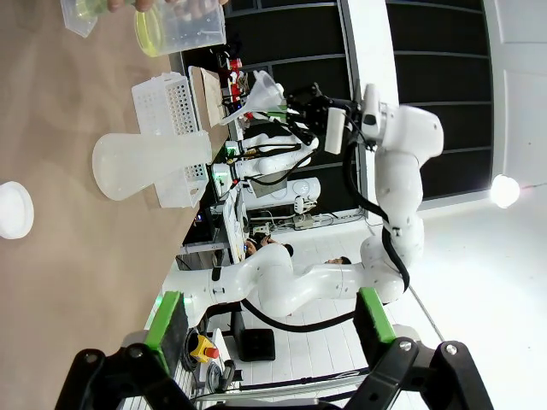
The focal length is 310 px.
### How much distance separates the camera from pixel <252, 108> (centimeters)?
approx. 59.7 cm

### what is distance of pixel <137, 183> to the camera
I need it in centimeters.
approx. 42.4 cm

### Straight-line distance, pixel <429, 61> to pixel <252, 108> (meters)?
approx. 4.755 m

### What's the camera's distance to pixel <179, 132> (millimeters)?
approx. 776 mm

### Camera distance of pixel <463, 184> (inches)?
approx. 193.1 in

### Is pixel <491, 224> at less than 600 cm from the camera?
yes

